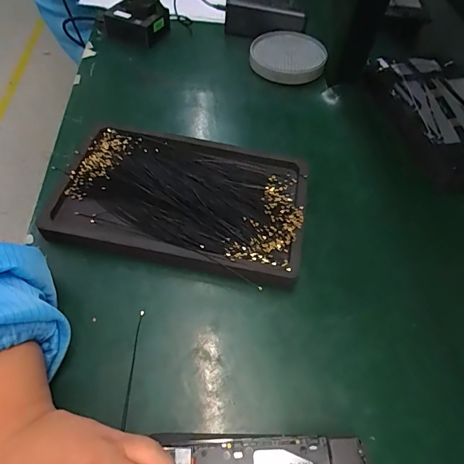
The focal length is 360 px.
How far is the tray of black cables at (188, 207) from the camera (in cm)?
36.7
